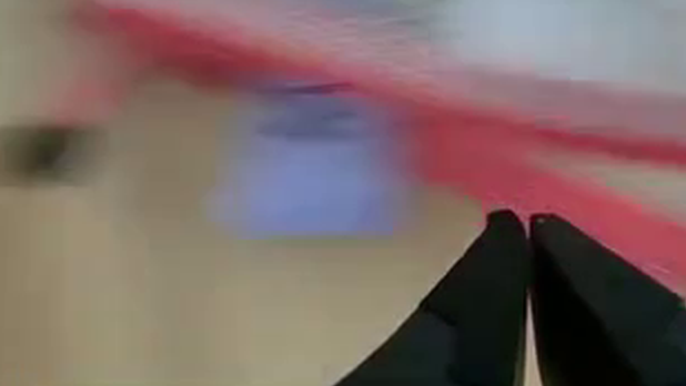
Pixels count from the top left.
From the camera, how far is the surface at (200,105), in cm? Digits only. 19.8
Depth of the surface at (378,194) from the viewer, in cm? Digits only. 19.6
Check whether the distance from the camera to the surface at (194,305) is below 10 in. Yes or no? Yes
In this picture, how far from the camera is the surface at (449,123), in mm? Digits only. 195
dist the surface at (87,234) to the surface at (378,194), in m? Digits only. 0.075
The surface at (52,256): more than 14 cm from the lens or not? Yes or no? Yes
